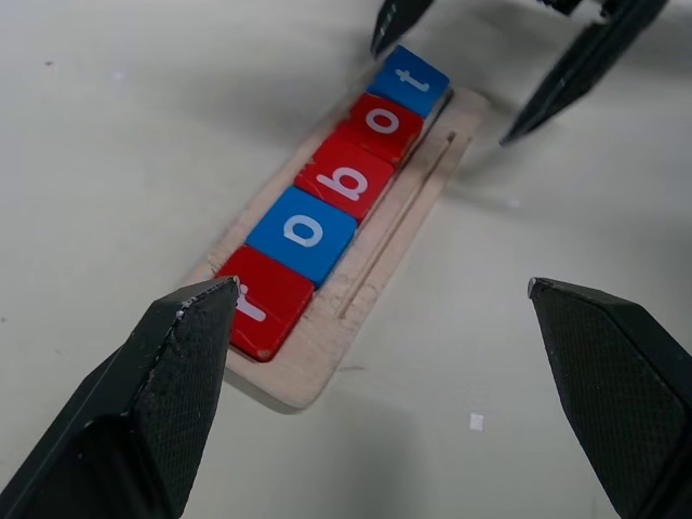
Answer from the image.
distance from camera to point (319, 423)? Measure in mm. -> 131 mm
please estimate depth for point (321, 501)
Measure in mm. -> 121 mm
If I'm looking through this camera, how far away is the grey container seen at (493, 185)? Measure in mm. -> I can't see the grey container here.
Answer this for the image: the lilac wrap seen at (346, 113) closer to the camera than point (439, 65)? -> This photo doesn't show any lilac wrap.
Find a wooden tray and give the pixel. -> (315, 373)
